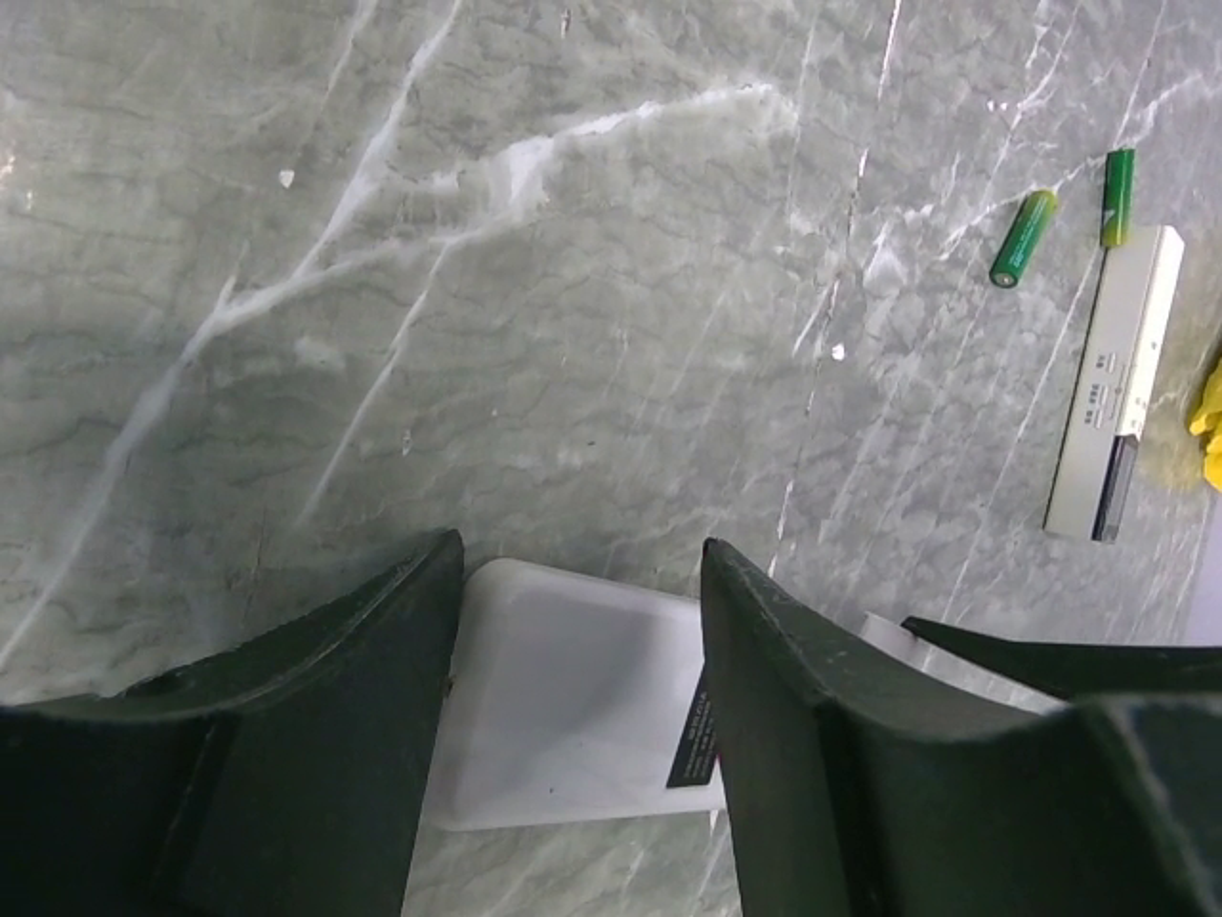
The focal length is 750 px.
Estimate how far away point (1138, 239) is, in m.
0.35
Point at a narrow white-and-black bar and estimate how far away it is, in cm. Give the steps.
Pixel: (1119, 383)
Edges: (1080, 537), (1150, 228)
Size in the image = sqrt((1150 - 1080)^2 + (537 - 228)^2) = 317 px
Physical size: about 14.9 cm
Distance = focal length * physical size / size in the image = 750 * 14.9 / 317 = 35.3 cm
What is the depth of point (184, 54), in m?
0.11
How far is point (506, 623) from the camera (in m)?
0.15
